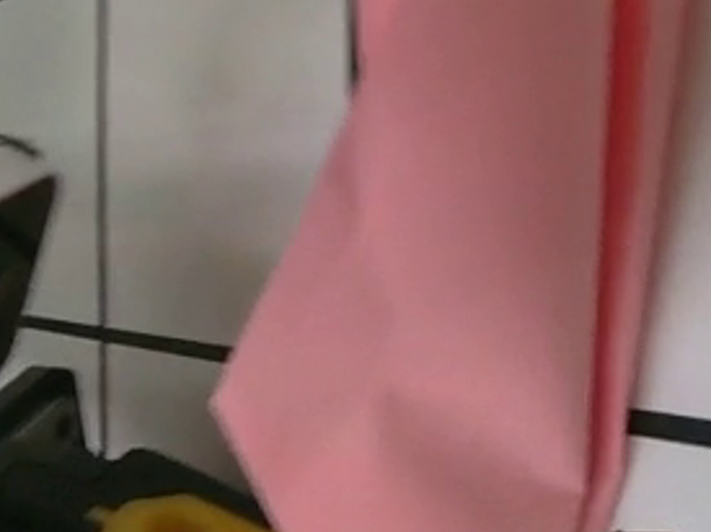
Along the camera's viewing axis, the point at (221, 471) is 23.2 centimetres out.
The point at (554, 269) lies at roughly 13.7 centimetres from the camera.
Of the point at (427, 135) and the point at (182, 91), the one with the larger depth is the point at (182, 91).
